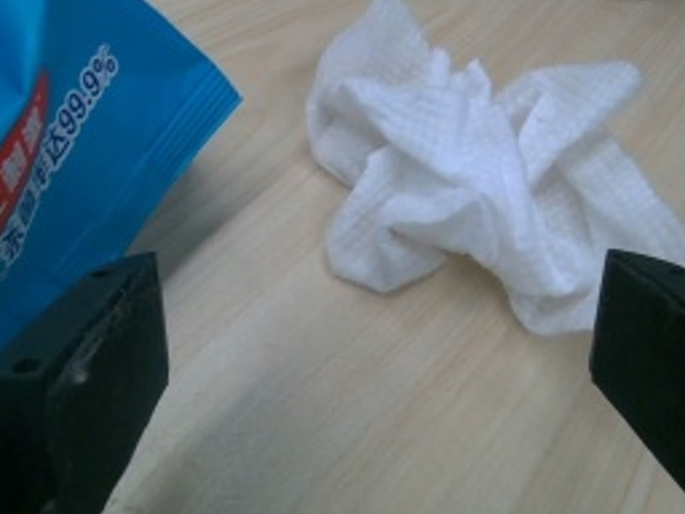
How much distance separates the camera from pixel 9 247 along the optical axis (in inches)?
4.00

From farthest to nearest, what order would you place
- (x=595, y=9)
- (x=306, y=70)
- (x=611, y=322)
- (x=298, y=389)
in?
(x=595, y=9) > (x=306, y=70) > (x=298, y=389) > (x=611, y=322)

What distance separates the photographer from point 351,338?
0.158m

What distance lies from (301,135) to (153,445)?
0.110 metres

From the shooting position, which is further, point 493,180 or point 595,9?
point 595,9

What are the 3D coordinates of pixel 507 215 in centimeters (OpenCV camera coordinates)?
(4.2, -1.1, 14.9)

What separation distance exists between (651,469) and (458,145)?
101 millimetres

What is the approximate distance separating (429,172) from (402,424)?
0.218 feet

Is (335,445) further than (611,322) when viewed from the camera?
Yes

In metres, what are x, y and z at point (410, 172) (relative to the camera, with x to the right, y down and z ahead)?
(0.019, -0.024, 0.163)

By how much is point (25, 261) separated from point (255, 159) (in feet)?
0.296

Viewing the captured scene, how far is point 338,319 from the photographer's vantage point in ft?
0.526

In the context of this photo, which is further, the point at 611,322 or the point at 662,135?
the point at 662,135

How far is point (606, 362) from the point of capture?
0.097 metres

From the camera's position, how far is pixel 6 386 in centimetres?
6.1

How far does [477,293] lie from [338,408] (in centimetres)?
5.8

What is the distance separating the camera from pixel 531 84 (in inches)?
7.76

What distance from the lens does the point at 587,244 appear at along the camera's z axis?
0.582ft

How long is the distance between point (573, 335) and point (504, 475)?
51 mm

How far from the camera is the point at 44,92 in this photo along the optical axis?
0.331 ft

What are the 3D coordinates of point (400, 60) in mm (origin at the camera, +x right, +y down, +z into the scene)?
(19, -65, 191)

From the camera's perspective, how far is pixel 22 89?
0.095 m

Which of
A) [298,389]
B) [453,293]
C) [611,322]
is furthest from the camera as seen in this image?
[453,293]
